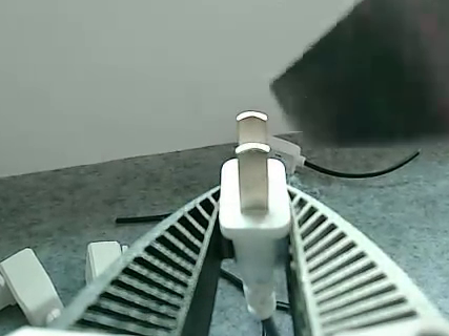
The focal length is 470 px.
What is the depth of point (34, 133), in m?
0.408
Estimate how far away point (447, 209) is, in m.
0.452
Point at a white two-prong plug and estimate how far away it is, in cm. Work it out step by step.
Position in the image: (250, 188)
Edges: (219, 215), (290, 215)
Size in the image = 290 − 219 = 71 px
Physical size ≈ 1.7 cm
Distance from the camera = focal length × physical size ÷ size in the image = 470 × 1.7 ÷ 71 = 11.3 cm
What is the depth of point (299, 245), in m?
0.105
